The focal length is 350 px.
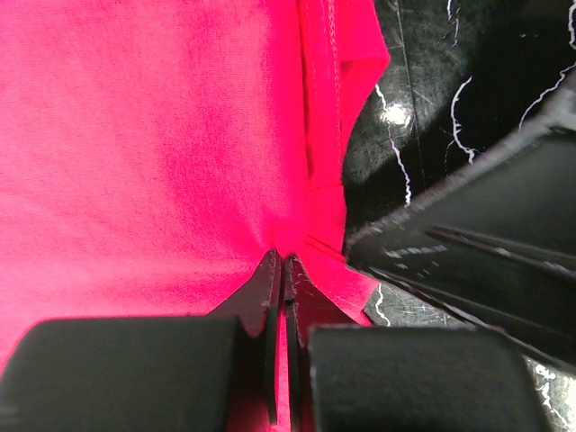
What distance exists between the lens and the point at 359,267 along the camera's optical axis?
13.2 centimetres

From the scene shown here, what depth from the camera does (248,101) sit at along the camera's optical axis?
133mm

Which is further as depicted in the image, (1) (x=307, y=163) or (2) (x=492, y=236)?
(1) (x=307, y=163)

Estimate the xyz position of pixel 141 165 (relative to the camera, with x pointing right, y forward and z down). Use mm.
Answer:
(-62, 147, -23)

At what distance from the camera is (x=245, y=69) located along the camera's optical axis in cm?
13.0

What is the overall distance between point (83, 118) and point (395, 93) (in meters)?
0.127

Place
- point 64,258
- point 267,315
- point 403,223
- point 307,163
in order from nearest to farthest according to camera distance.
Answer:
1. point 267,315
2. point 403,223
3. point 307,163
4. point 64,258

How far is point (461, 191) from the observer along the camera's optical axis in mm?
104

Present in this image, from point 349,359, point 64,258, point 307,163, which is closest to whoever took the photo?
point 349,359

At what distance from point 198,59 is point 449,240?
10.9cm

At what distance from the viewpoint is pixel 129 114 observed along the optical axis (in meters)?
0.141

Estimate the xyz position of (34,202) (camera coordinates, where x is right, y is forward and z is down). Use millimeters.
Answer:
(-114, 155, -8)

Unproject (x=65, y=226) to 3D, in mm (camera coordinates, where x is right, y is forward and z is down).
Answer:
(-102, 158, 3)

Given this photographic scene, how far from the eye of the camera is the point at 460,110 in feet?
0.449

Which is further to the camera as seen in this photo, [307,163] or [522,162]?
[307,163]

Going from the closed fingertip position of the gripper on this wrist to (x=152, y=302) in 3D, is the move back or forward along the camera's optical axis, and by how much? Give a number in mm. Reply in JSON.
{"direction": "forward", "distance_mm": 23}

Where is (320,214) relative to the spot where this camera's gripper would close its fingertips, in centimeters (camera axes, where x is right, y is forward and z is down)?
(1.5, -0.2, -2.1)

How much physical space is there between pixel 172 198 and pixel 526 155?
5.00 inches

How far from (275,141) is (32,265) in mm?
133

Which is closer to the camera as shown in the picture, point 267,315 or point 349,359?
point 349,359

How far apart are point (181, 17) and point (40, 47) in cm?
5.8

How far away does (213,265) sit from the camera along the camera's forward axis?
0.523 feet

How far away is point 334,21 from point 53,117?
11.8 cm

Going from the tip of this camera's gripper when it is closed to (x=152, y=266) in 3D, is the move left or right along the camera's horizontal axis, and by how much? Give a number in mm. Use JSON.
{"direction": "left", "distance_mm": 62}

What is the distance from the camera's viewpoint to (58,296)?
0.573 ft

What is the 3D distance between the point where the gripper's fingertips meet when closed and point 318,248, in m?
0.016

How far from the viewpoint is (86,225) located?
0.516ft
